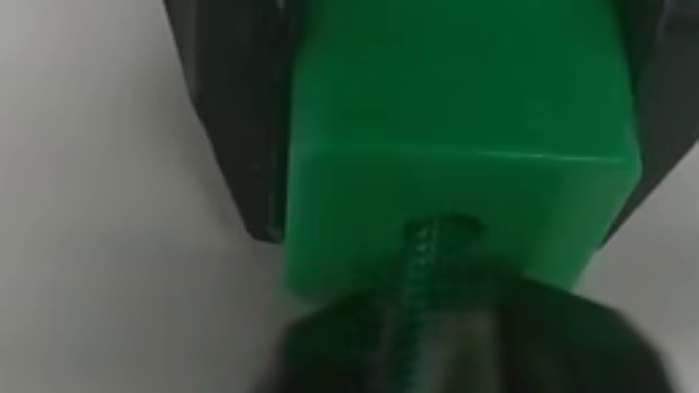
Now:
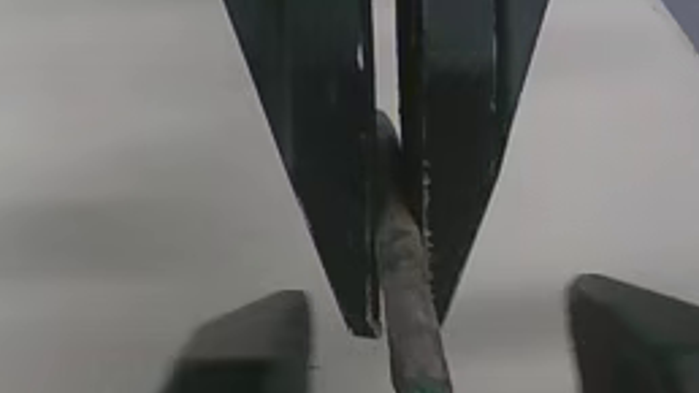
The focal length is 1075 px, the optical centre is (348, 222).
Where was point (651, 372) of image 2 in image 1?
on the gripper
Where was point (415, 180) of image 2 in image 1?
moved
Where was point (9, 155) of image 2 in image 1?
out of view
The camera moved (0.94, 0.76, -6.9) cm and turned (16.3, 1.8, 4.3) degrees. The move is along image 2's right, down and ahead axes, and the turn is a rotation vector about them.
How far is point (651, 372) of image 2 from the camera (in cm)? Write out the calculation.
Match in image 1: it moves with the camera, so can't triangulate
Estimated depth ≈ 7.7 cm
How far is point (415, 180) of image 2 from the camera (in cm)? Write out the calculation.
Match in image 1: it moved, so can't triangulate
Estimated depth ≈ 10.6 cm
